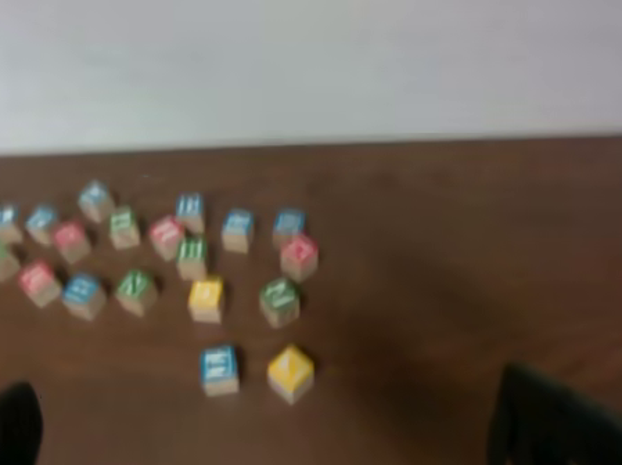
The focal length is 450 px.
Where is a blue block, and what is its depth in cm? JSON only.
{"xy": [220, 367], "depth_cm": 40.2}
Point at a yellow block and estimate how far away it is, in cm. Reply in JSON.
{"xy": [290, 372], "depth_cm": 39.3}
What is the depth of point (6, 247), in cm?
52.4
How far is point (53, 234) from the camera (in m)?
0.55
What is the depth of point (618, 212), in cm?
51.2
